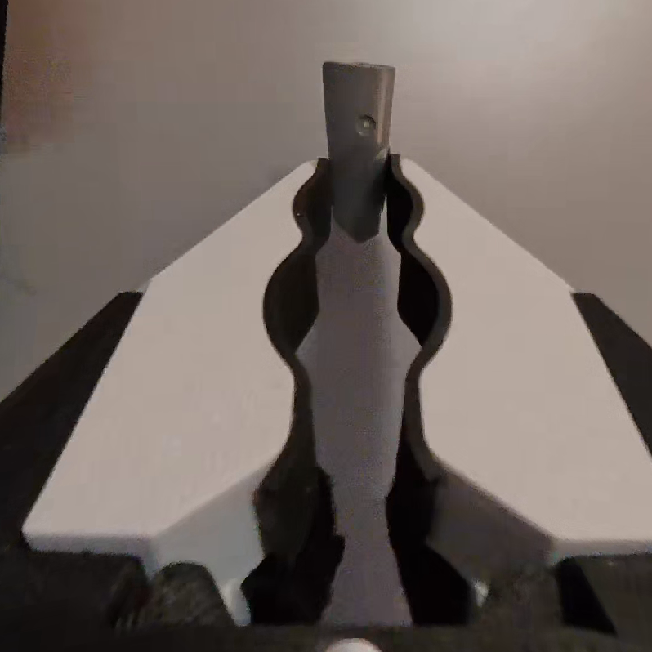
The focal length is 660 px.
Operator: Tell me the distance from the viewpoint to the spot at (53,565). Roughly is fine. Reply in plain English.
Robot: 7 cm from the camera.
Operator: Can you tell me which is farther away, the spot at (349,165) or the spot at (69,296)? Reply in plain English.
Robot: The spot at (69,296) is the farther one.
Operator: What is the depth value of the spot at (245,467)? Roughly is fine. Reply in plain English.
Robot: Maybe 7 cm.
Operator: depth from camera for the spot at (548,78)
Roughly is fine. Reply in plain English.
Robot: Its depth is about 16 cm.
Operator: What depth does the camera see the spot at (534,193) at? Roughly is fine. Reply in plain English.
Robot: Maybe 17 cm.
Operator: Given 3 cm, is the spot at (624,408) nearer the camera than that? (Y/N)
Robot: N
